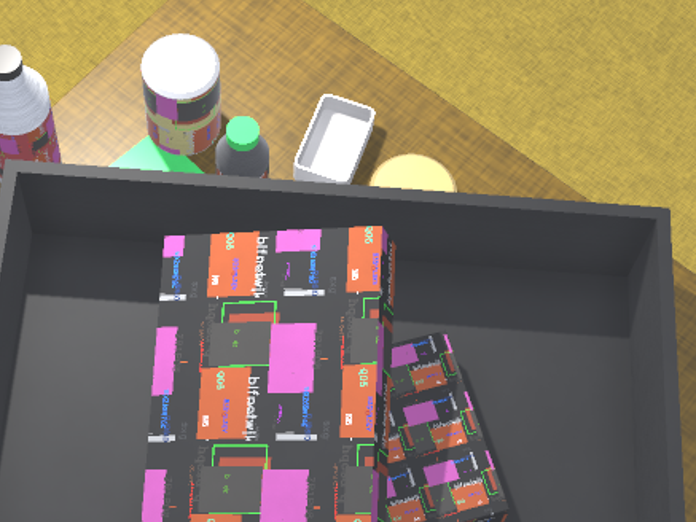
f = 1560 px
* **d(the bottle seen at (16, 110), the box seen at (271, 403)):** 0.35 meters
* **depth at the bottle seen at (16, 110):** 1.39 meters
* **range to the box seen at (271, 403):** 1.32 meters
